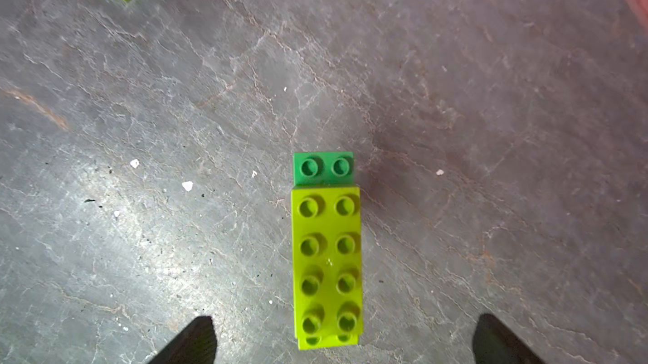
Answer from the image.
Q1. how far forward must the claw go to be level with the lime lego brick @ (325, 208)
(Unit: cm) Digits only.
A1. 5

